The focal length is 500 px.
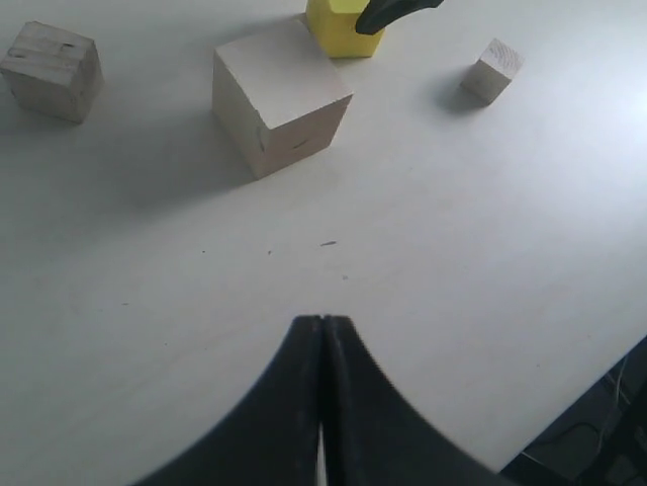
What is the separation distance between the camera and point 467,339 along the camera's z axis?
415mm

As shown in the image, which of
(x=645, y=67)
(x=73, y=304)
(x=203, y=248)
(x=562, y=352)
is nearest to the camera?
(x=73, y=304)

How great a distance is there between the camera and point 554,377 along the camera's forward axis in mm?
419

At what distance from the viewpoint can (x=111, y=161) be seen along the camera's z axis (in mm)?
407

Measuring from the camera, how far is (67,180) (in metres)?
0.39

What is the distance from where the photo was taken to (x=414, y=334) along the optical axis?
407 mm

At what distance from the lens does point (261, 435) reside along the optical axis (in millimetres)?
69

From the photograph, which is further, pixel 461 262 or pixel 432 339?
pixel 461 262

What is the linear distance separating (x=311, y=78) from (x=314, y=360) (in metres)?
0.32

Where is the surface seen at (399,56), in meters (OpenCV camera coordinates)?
(0.082, -0.172, 0.523)

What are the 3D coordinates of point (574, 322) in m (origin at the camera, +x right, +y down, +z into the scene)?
(0.224, 0.090, 0.445)

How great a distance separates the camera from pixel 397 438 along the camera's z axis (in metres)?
0.07

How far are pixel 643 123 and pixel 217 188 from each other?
47.9cm

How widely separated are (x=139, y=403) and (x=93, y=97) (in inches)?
9.87

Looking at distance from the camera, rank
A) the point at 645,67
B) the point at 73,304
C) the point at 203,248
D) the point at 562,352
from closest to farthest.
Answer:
the point at 73,304
the point at 203,248
the point at 562,352
the point at 645,67

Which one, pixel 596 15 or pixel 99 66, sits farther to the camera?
pixel 596 15

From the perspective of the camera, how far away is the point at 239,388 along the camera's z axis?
361 mm

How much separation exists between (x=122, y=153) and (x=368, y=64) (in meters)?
0.26

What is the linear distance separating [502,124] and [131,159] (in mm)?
363

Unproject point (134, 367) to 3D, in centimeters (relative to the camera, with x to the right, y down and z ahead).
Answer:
(-13.1, 10.3, 35.2)

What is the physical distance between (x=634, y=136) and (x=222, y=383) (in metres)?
0.50

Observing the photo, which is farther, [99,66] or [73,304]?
[99,66]

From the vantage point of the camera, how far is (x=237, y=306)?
0.38 meters
